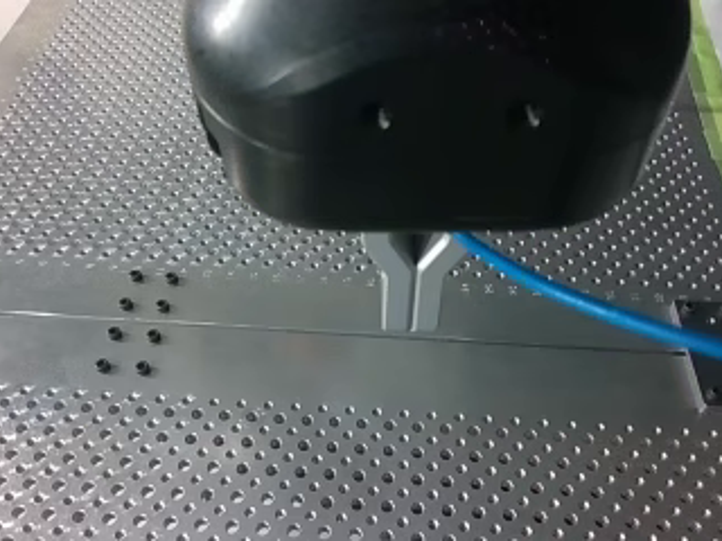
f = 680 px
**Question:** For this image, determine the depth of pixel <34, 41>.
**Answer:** 81.5 cm

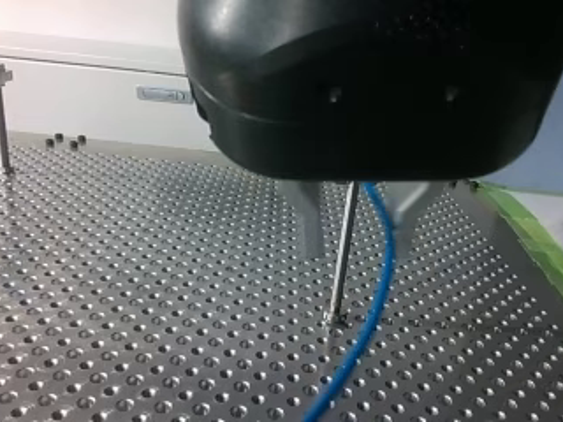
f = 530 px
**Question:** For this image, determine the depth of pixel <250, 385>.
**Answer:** 30.8 cm

